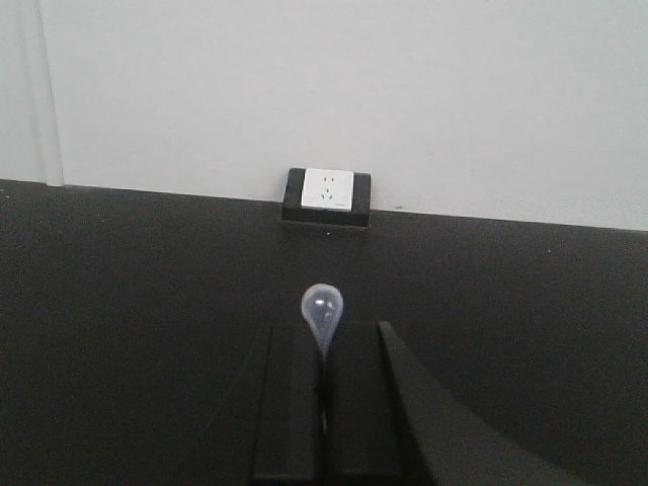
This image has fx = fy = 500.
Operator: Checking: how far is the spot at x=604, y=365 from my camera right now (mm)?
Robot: 518
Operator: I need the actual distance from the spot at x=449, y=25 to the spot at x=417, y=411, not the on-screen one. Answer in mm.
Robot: 822
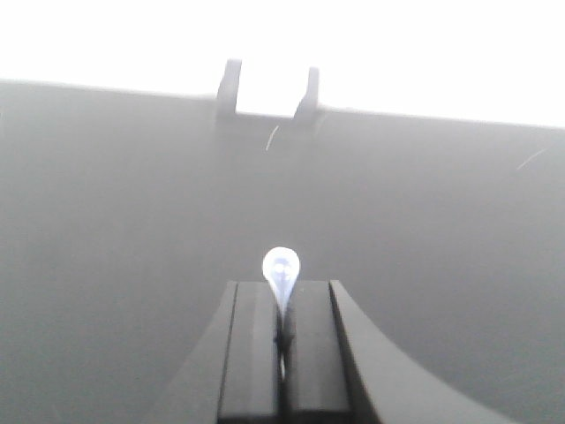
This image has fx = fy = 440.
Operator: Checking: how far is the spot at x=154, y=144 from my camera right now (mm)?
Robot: 647
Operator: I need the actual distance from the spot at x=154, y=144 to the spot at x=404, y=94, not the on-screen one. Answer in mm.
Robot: 395
